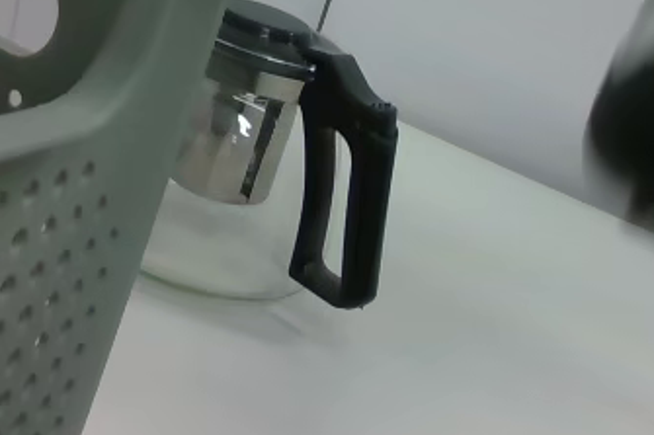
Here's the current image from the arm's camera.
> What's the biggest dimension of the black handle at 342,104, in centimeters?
10.8 centimeters
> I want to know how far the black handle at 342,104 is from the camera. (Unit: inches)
19.4 inches
